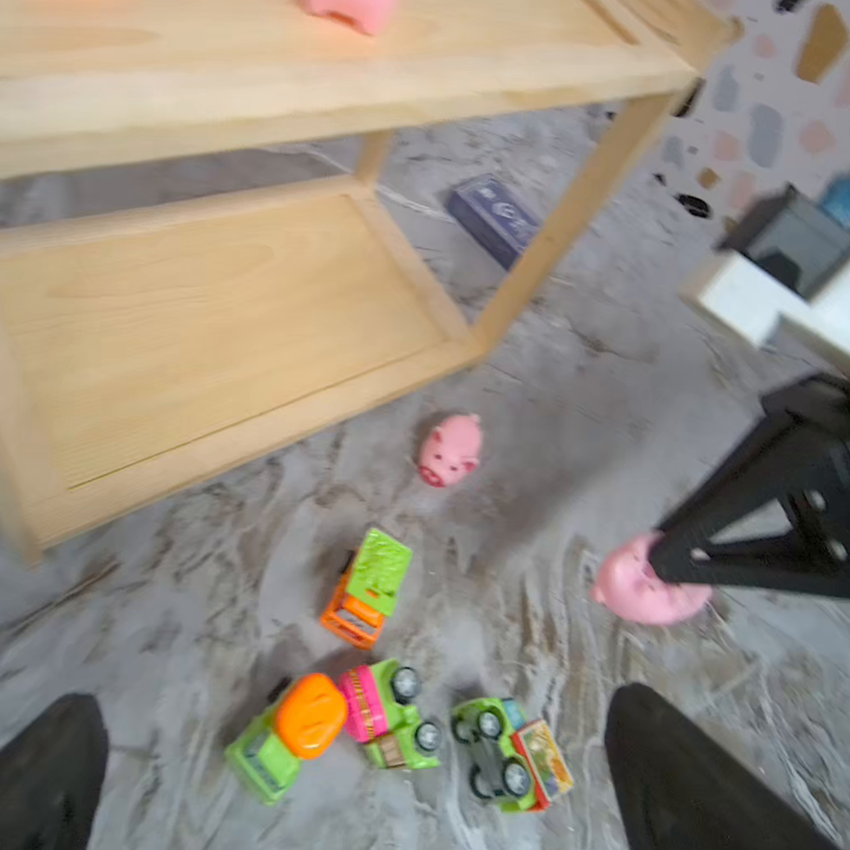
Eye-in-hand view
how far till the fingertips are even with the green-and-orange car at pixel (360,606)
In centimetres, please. 13.7
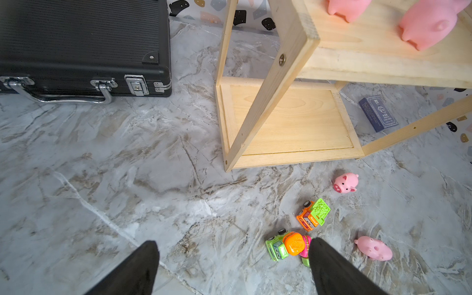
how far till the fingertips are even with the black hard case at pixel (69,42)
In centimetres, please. 22.3
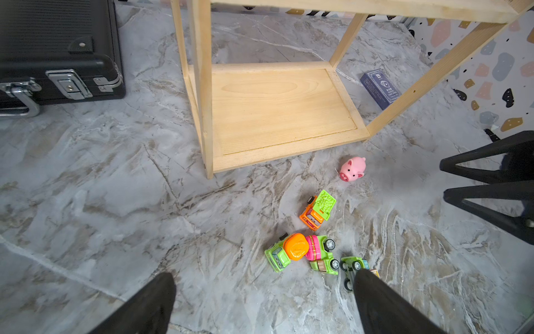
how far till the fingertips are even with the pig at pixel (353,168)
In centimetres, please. 21.3
